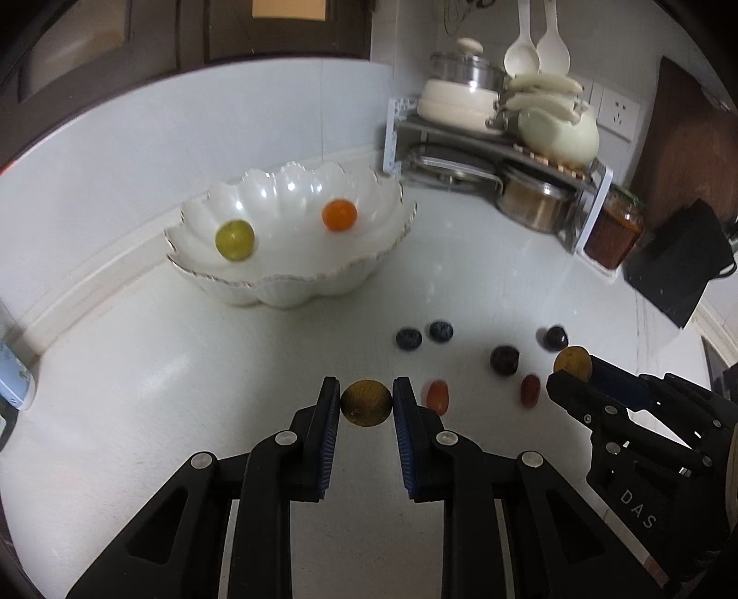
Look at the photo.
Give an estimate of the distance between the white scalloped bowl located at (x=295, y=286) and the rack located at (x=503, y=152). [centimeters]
About 39.1 centimeters, straight-line.
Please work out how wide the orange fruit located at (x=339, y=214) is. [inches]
About 1.8 inches across.
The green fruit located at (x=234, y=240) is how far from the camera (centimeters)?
Depth: 28.5 centimeters.
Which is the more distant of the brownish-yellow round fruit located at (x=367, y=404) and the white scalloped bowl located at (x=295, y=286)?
My answer is the white scalloped bowl.
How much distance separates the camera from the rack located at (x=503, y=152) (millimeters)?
Depth: 361 millimeters.
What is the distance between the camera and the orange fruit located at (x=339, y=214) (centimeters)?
I'd estimate 34.1 centimeters.
